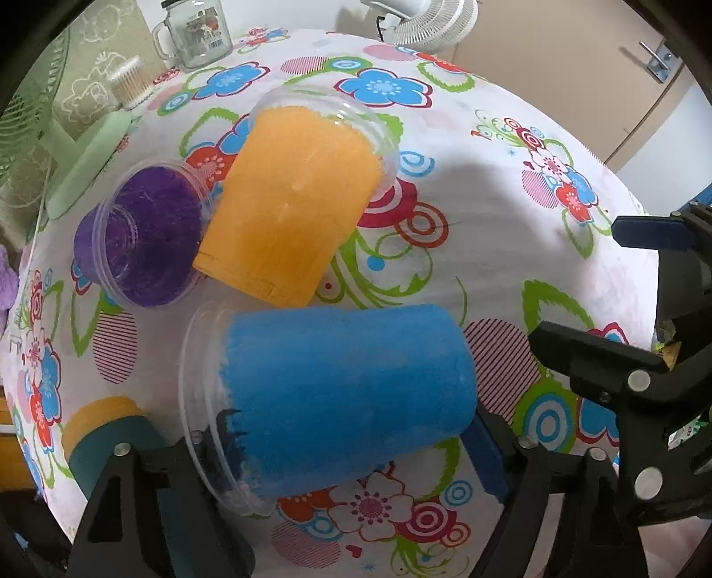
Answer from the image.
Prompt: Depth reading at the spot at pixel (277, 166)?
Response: Approx. 8 cm.

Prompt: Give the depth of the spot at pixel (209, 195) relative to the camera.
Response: Approx. 15 cm.

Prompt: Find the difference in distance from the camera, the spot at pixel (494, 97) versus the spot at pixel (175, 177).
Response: Approx. 8 cm.

